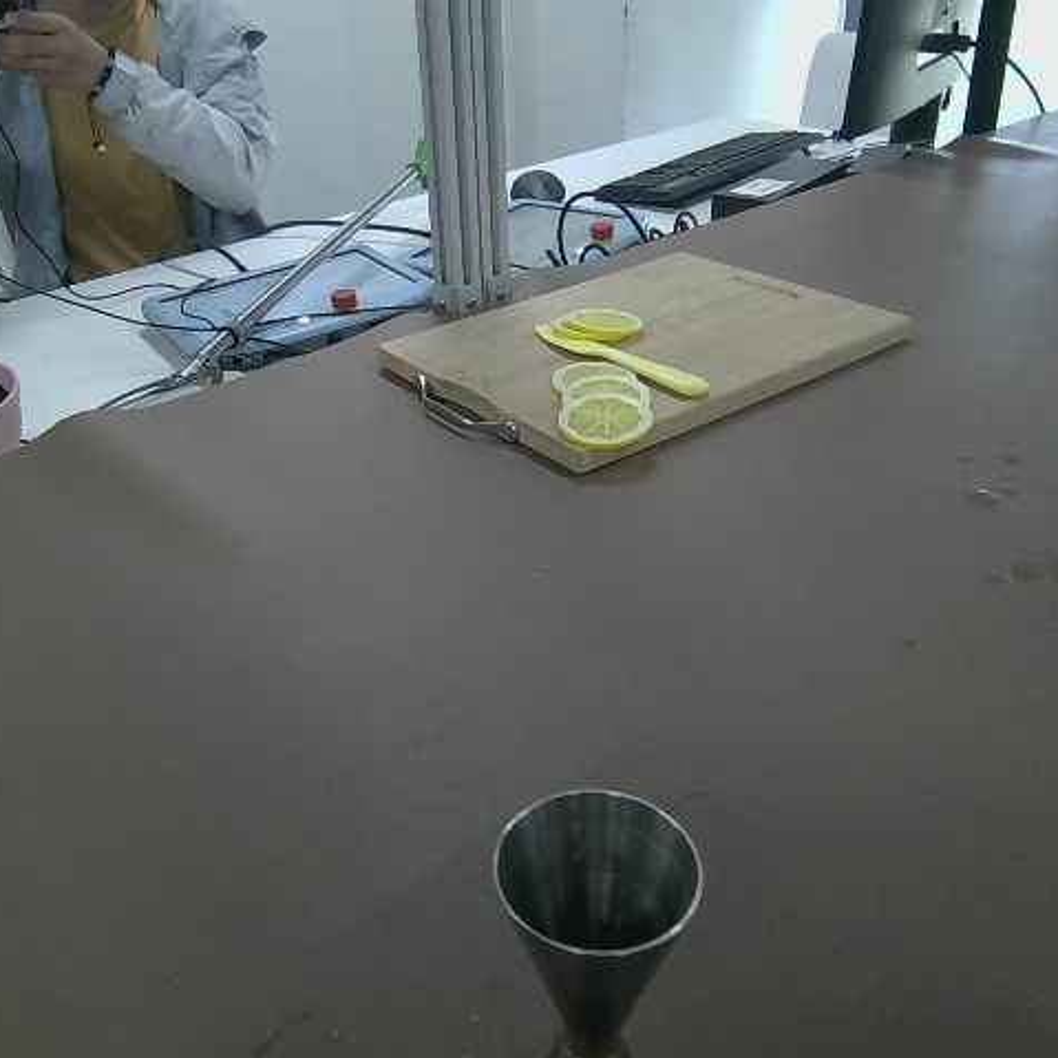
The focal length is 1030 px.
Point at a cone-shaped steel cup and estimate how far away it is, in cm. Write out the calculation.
Position in the image: (599, 873)
Endpoints: (528, 950), (701, 878)
Size in pixels = √((701 - 528)² + (950 - 878)²) = 187 px
Physical size ≈ 4.3 cm
Distance from the camera = focal length · physical size / size in pixels = 1030 · 4.3 / 187 = 23.7 cm
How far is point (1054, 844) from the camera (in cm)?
37.3
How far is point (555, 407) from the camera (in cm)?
67.0
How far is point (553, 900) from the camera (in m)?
0.26
